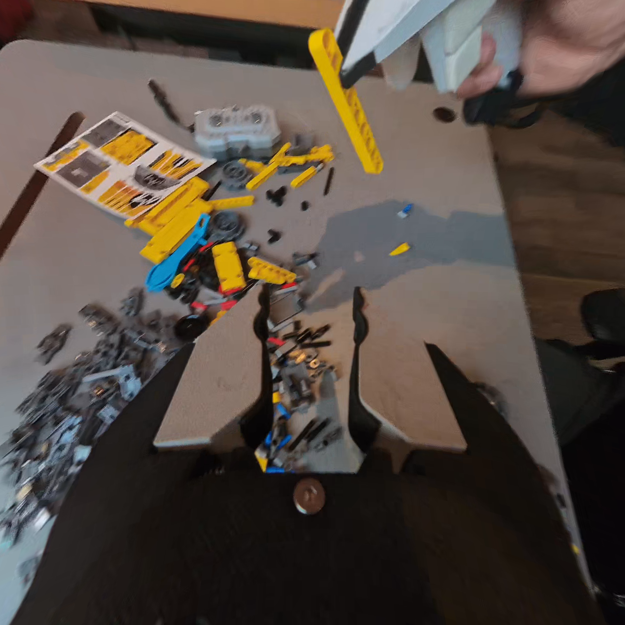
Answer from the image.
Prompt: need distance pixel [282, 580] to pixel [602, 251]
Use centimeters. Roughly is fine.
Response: 175 centimeters

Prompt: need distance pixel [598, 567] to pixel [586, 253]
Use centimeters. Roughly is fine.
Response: 140 centimeters

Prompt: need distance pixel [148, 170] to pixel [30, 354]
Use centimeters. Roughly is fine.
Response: 24 centimeters

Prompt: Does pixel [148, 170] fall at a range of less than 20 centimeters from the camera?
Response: no

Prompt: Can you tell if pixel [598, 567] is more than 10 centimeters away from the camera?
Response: yes

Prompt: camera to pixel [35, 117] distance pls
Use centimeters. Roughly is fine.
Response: 36 centimeters

